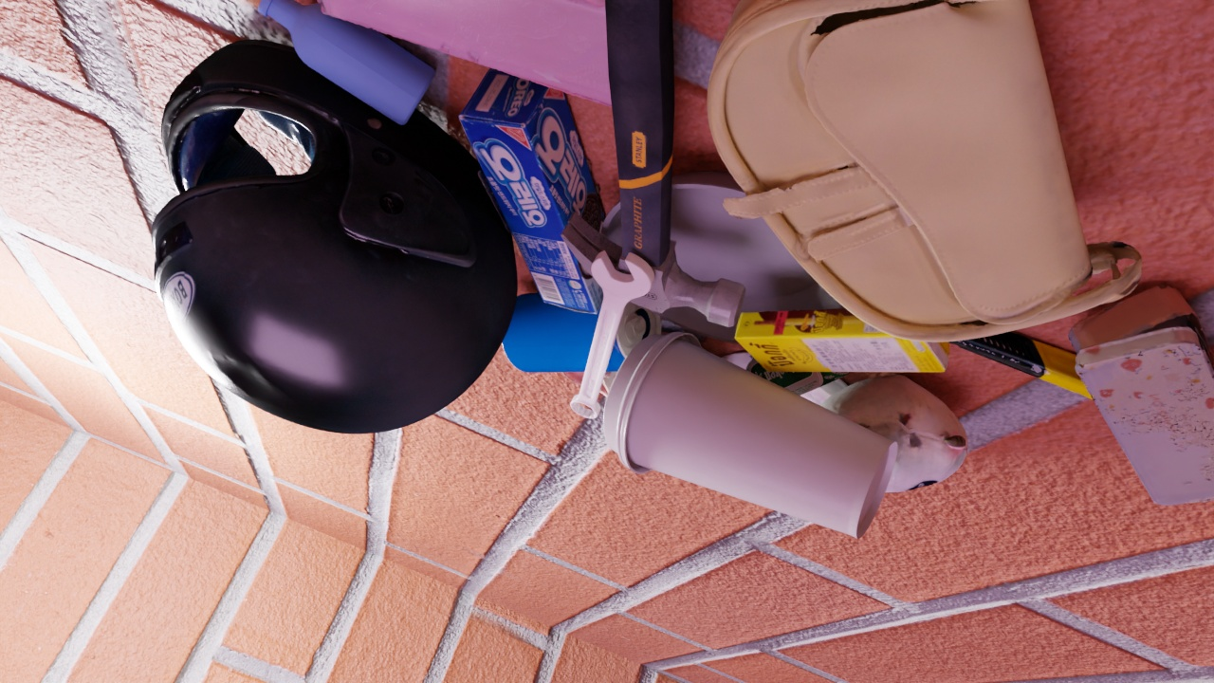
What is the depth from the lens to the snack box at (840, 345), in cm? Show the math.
Opposite edges: (739, 344), (946, 344)
Actual size across the line of sight ~ 15.9 cm
Apparent size = 946 - 739 = 207 px
Focal length ~ 870 px
Depth = focal length * actual size / apparent size = 870 * 15.9 / 207 = 66.8 cm
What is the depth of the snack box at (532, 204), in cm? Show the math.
Opposite edges: (495, 70), (595, 313)
Actual size across the line of sight ~ 20.8 cm
Apparent size = sqrt((595 - 495)**2 + (313 - 70)**2) = 263 px
Depth = focal length * actual size / apparent size = 870 * 20.8 / 263 = 68.8 cm
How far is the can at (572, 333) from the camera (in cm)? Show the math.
Opposite edges: (513, 312), (659, 332)
Actual size across the line of sight ~ 14.0 cm
Apparent size = sqrt((659 - 513)**2 + (332 - 312)**2) = 147 px
Depth = focal length * actual size / apparent size = 870 * 14.0 / 147 = 82.9 cm
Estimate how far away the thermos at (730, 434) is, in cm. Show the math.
Opposite edges: (614, 377), (878, 509)
Actual size across the line of sight ~ 24.7 cm
Apparent size = sqrt((878 - 614)**2 + (509 - 377)**2) = 295 px
Depth = focal length * actual size / apparent size = 870 * 24.7 / 295 = 72.8 cm
